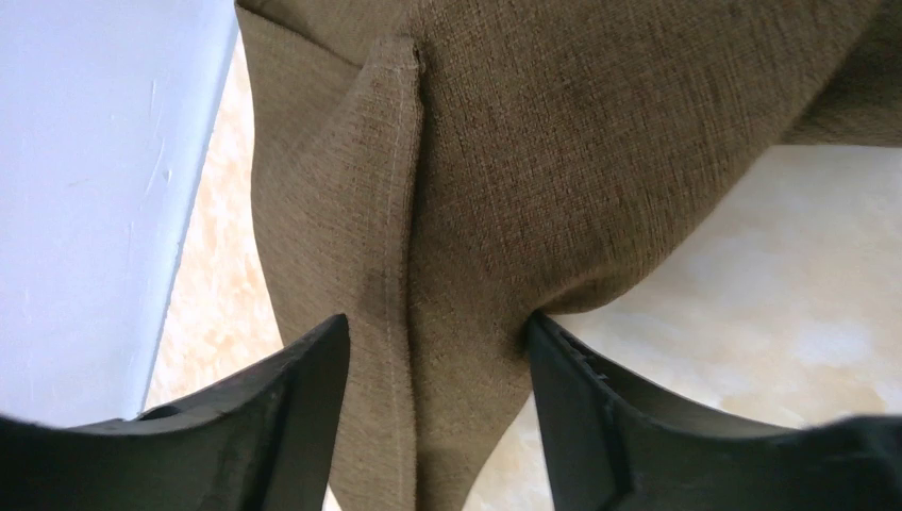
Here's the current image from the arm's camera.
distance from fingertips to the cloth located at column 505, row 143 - 2 in
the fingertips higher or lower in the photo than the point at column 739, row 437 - higher
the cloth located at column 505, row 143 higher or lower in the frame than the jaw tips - higher
